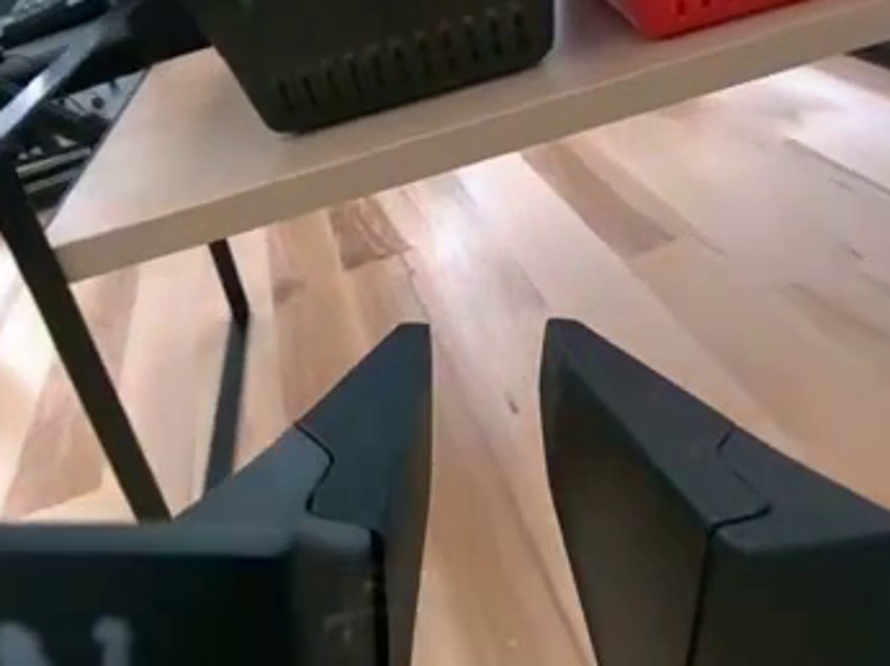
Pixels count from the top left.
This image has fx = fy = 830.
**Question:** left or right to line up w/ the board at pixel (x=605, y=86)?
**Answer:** Right.

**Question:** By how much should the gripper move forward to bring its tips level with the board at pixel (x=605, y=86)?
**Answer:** Roughly 13.2 cm.

